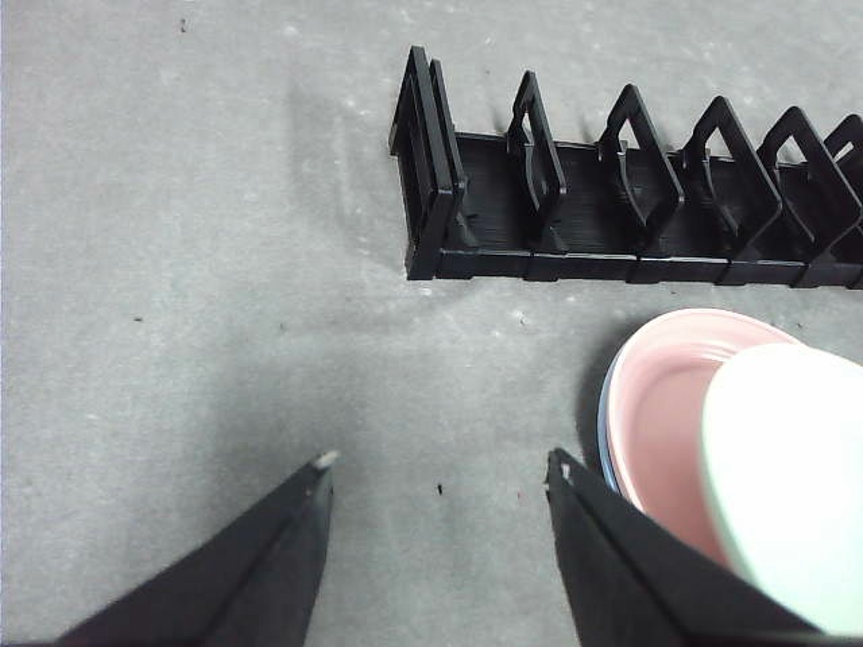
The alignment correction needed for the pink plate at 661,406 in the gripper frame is 13.4 cm to the right and 10.8 cm down.
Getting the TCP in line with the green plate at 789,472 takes 17.3 cm to the right and 10.7 cm down.
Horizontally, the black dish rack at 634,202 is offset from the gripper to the right.
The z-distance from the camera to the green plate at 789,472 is 30.8 cm.
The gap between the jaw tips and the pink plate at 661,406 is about 28.7 cm.
